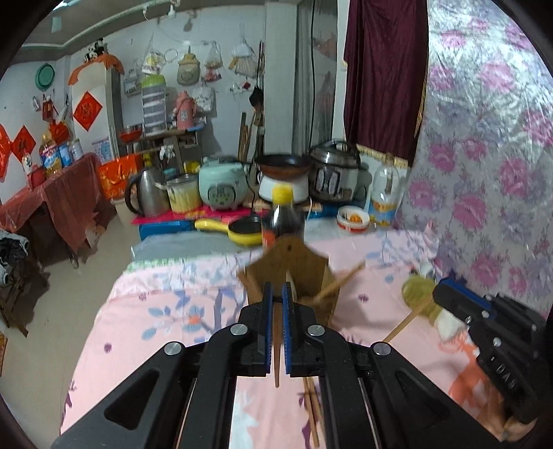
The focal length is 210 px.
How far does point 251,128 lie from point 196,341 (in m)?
2.203

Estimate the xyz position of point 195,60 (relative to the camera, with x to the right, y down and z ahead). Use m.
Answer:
(-0.840, -1.791, 1.509)

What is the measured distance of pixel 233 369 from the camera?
2.51 inches

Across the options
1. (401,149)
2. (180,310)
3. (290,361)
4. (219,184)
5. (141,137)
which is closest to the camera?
(290,361)

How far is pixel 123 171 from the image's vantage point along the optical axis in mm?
1434

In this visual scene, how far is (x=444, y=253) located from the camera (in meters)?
0.562

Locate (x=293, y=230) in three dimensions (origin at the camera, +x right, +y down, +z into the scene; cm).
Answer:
(2.6, -0.8, 34.4)

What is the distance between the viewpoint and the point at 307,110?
6.408 ft

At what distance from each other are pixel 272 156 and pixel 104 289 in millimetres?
1360

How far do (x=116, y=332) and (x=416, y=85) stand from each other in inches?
43.63

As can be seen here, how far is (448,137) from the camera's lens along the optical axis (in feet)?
1.457

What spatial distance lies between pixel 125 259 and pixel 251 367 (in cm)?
168.1

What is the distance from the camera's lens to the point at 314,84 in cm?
180.1

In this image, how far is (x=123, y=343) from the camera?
0.323 m

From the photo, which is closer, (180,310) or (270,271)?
(270,271)

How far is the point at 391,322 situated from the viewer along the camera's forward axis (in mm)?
391

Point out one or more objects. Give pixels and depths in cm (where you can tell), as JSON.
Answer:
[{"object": "counter", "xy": [230, 214]}, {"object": "wooden utensil holder", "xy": [297, 276], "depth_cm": 36.8}, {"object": "chopstick", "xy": [277, 356]}, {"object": "dark sauce bottle", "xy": [282, 221], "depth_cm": 34.2}]

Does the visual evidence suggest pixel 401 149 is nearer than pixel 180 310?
No
